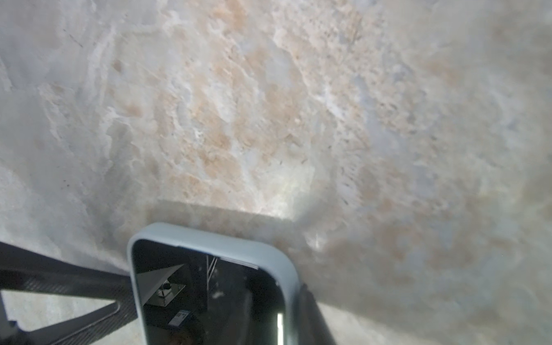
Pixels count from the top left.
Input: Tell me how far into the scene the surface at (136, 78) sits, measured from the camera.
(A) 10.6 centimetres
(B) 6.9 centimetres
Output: A
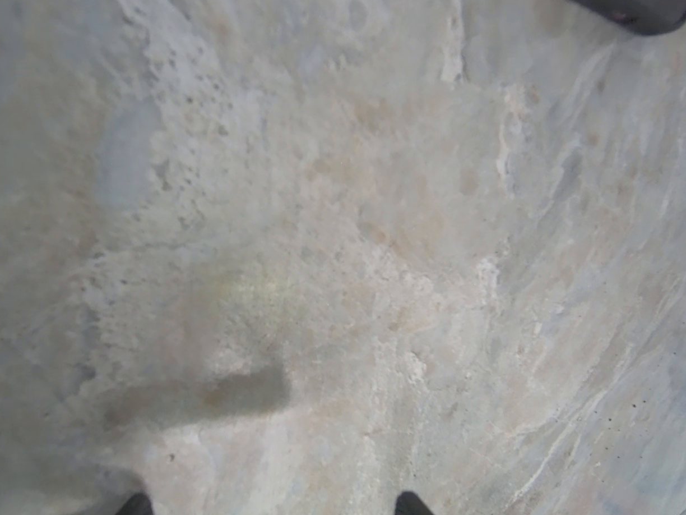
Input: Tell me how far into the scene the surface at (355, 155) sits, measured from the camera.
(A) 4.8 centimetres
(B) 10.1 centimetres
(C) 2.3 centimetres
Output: B
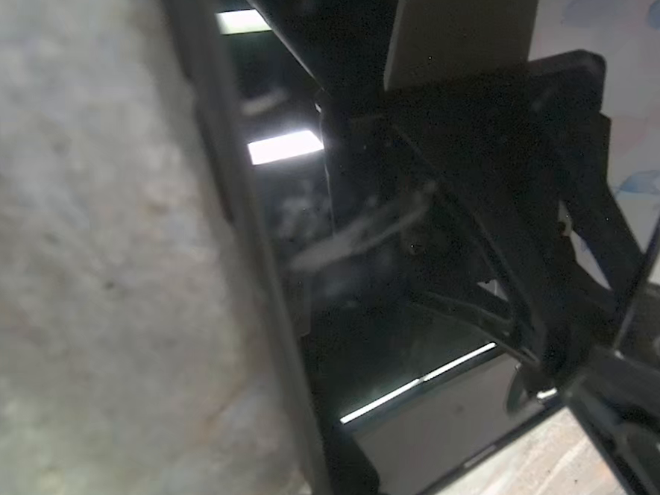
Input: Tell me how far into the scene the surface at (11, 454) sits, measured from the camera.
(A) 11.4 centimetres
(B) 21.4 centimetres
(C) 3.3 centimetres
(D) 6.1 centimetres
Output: D
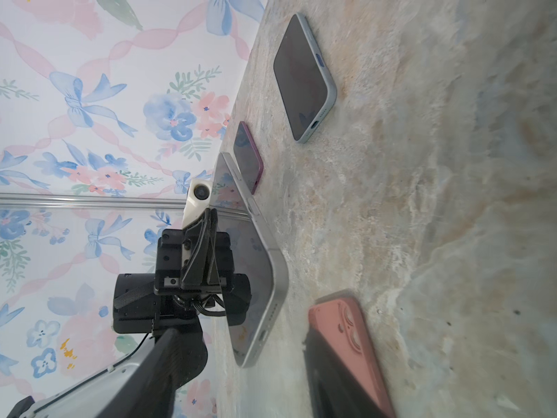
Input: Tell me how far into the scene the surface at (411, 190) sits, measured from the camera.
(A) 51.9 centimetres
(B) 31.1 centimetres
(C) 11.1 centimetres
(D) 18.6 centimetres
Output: D
